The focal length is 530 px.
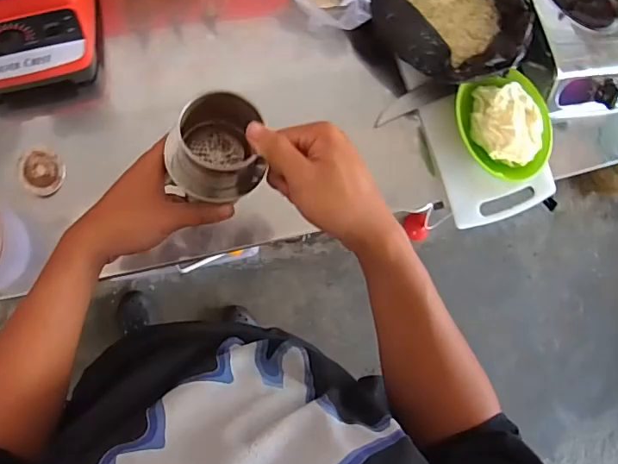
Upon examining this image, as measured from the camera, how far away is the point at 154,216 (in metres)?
0.440

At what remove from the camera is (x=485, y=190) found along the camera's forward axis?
2.515 ft

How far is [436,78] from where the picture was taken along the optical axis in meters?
0.713

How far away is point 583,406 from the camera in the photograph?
1.633 m

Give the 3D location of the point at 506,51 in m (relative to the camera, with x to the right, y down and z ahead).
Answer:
(0.287, -0.241, 0.676)

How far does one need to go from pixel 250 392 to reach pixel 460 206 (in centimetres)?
48.1

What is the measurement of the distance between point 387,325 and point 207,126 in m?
0.241

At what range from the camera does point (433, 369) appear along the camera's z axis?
423mm

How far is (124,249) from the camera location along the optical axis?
0.427 m

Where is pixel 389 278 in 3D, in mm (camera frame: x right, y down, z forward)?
(65, 36, 417)

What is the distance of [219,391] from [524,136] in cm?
56.0

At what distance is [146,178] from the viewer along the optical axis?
17.59 inches

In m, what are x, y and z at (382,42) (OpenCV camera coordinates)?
(0.115, -0.269, 0.729)

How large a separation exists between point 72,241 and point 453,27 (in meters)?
0.605

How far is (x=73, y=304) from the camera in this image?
1.332 feet

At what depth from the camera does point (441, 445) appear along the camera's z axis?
1.366 feet
